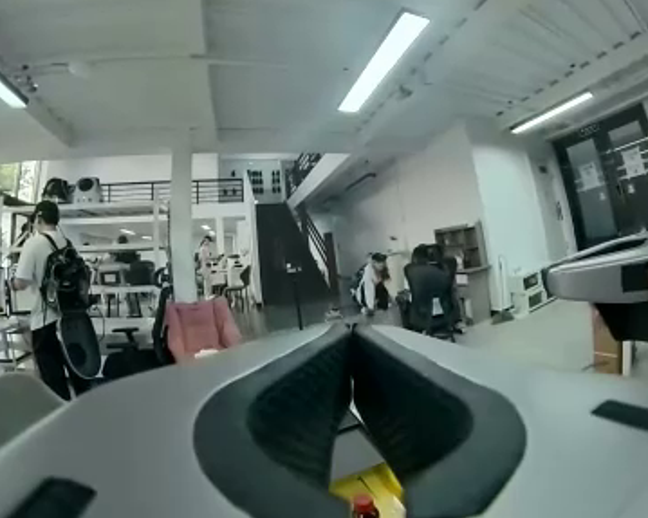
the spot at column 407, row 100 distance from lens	2.46 m
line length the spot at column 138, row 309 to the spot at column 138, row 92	3.54 m
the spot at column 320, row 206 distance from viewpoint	6.59 m
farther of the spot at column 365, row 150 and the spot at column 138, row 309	The spot at column 138, row 309
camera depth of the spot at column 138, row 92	2.10 m
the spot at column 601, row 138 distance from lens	2.97 m
